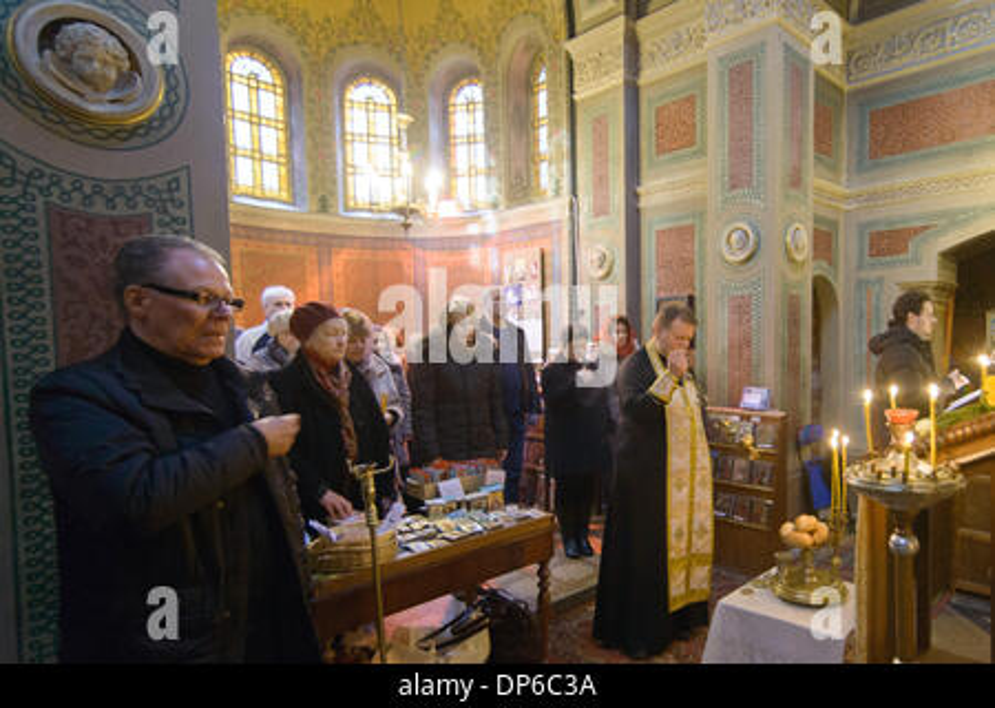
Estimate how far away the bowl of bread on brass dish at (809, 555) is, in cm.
197.5
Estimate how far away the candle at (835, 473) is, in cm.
196.6
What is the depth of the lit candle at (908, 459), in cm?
135.8
